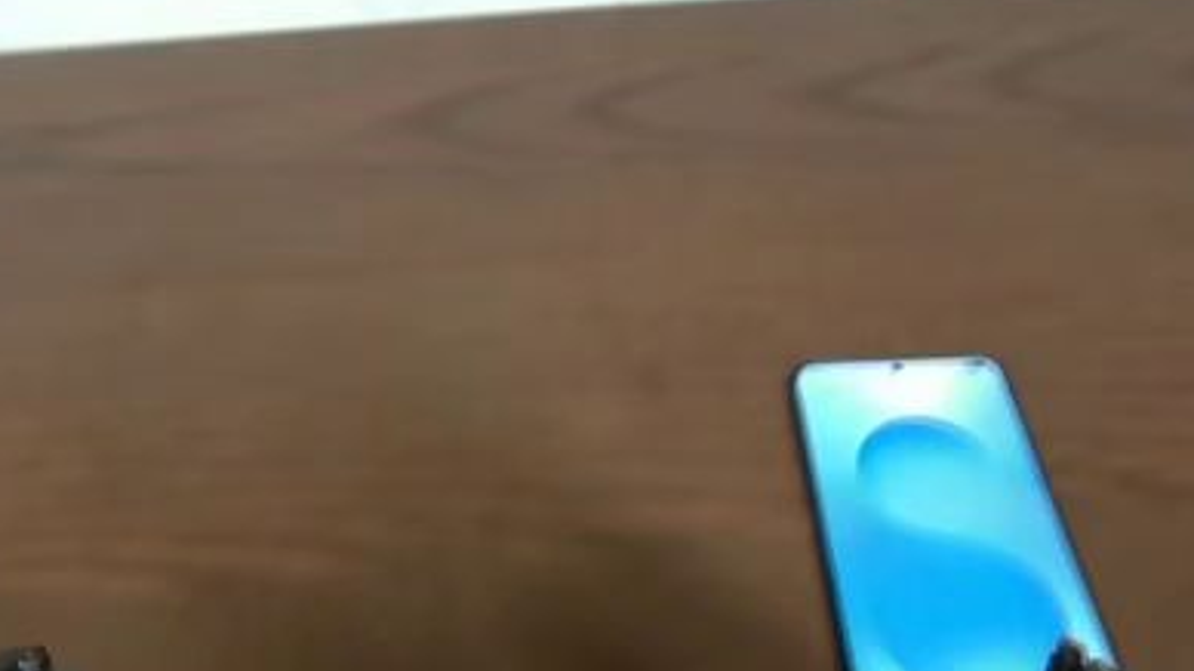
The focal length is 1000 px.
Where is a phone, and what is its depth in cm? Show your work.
Position in the image: (952, 564)
Opposite edges: (834, 607), (1075, 560)
Size in the image = sqrt((1075 - 834)^2 + (607 - 560)^2) = 246 px
True size: about 7.6 cm
Depth = focal length * true size / size in the image = 1000 * 7.6 / 246 = 30.9 cm
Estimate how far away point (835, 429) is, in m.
0.336
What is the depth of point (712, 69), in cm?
50.5
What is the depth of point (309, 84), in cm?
51.0
